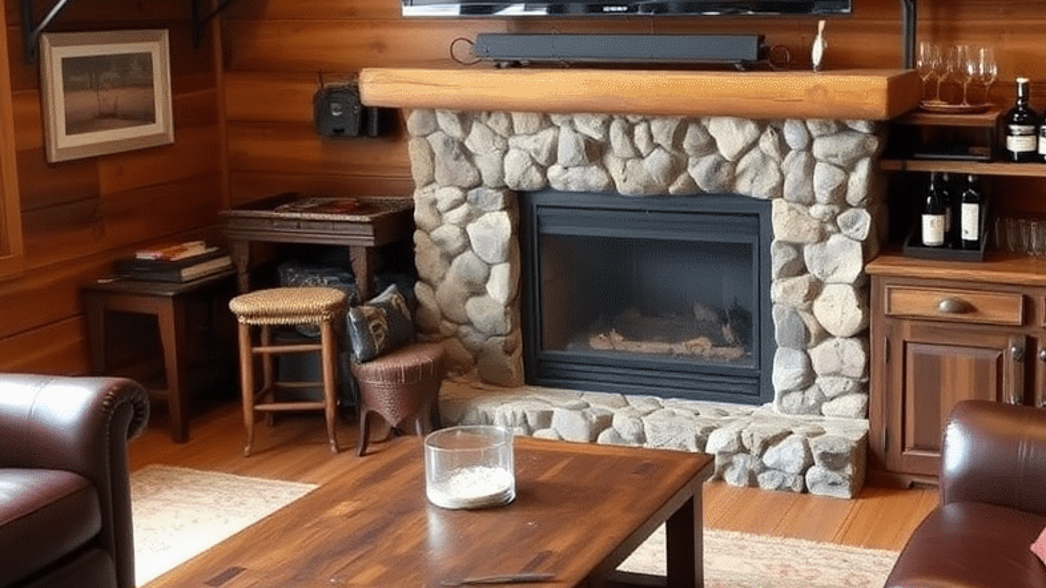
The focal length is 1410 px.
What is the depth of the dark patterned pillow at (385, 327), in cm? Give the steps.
Edge pixels: (348, 342), (412, 312)
Actual span ~ 22.1 cm
Span in pixels = sqrt((412 - 348)**2 + (342 - 312)**2) = 71 px
Distance = focal length * actual span / span in pixels = 1410 * 22.1 / 71 = 438.9 cm
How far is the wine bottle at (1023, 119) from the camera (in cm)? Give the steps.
Edge pixels: (1023, 76), (1020, 162)
Actual span ~ 24.7 cm
Span in pixels = sqrt((1023 - 1020)**2 + (162 - 76)**2) = 86 px
Distance = focal length * actual span / span in pixels = 1410 * 24.7 / 86 = 405.0 cm
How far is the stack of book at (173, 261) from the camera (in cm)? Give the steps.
Edge pixels: (114, 268), (230, 258)
Actual span ~ 37.2 cm
Span in pixels = sqrt((230 - 114)**2 + (268 - 258)**2) = 116 px
Distance = focal length * actual span / span in pixels = 1410 * 37.2 / 116 = 452.2 cm
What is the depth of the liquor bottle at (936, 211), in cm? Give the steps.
Edge pixels: (935, 174), (934, 247)
Actual span ~ 21.2 cm
Span in pixels = sqrt((935 - 934)**2 + (247 - 174)**2) = 73 px
Distance = focal length * actual span / span in pixels = 1410 * 21.2 / 73 = 409.5 cm
